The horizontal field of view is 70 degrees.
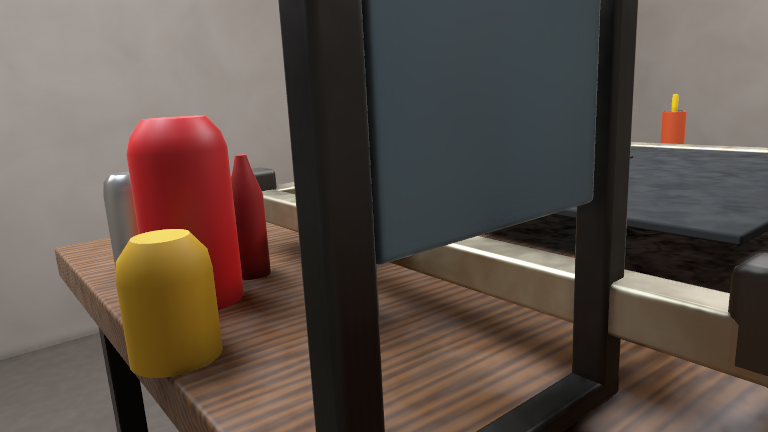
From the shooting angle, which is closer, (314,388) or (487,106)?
(314,388)

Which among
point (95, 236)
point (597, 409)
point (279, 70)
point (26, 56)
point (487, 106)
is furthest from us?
point (279, 70)

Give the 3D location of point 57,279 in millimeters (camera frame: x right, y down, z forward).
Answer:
(-1402, 273, 2358)

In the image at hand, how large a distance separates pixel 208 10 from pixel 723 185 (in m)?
2.44

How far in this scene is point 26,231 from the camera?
2.26 m

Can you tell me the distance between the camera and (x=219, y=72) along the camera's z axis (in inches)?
105.04

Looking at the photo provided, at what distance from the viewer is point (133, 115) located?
2.45m

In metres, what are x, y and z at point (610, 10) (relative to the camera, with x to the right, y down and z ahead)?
(0.159, -0.144, 0.384)

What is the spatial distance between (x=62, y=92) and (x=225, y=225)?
2.01 metres

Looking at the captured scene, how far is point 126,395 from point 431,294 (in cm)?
72.9

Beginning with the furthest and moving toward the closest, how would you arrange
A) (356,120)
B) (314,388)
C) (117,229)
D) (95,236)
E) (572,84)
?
(95,236)
(117,229)
(572,84)
(314,388)
(356,120)

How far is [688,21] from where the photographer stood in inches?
123.04

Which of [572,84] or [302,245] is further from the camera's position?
[572,84]

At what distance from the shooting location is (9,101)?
216.1cm

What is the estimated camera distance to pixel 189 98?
259.6 centimetres

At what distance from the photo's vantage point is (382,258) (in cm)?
28.9

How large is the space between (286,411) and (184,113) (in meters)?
2.38

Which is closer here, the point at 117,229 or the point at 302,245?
the point at 302,245

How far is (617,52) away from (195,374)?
18.31 inches

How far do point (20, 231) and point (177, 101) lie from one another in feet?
2.81

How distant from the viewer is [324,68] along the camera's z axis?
0.24 m

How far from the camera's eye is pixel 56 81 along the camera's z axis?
7.383 ft

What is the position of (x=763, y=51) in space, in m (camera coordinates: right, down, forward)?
(1.986, -0.861, 2.873)
